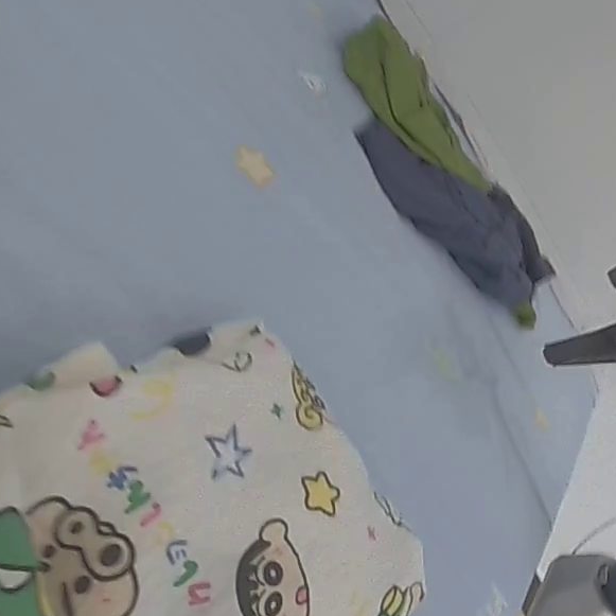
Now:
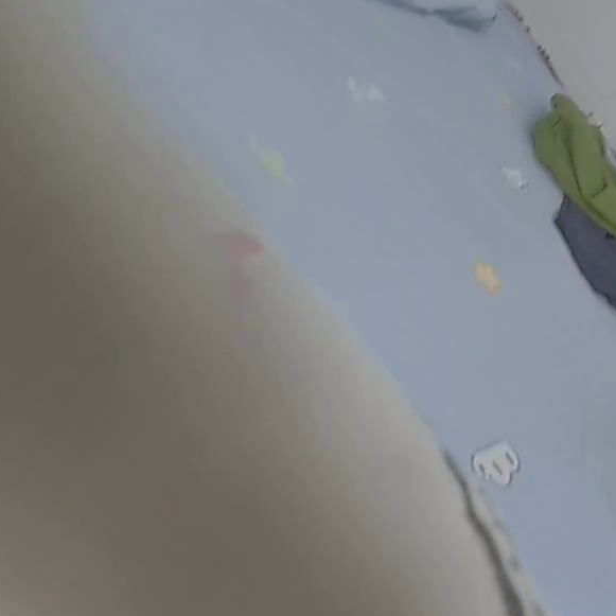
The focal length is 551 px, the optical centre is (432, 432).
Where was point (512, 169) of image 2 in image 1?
[310, 74]
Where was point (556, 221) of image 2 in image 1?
[358, 135]
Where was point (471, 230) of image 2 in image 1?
[243, 117]
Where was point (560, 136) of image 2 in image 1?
[374, 55]
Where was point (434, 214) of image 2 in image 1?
[194, 91]
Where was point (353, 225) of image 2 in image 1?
[74, 80]
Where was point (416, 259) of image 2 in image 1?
[156, 129]
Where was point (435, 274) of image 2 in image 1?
[181, 150]
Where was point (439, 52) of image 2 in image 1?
out of view
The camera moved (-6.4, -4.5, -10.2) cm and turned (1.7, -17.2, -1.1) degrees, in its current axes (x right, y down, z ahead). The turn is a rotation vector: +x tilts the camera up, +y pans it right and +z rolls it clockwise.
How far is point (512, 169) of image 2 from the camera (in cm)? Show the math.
Same point in image 1: (310, 74)
Lens distortion: too large to triangulate
Depth by eye ≈ 68.1 cm
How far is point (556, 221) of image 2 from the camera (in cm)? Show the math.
Same point in image 1: (358, 135)
Lens distortion: too large to triangulate
Depth by eye ≈ 69.6 cm
